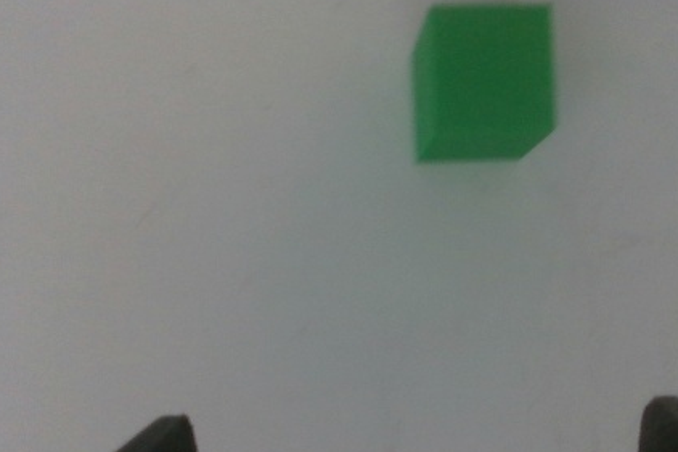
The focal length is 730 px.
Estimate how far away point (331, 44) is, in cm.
33.4
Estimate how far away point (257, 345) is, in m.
0.320
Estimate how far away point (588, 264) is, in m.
0.339
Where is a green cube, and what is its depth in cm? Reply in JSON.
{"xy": [484, 52], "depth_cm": 28.7}
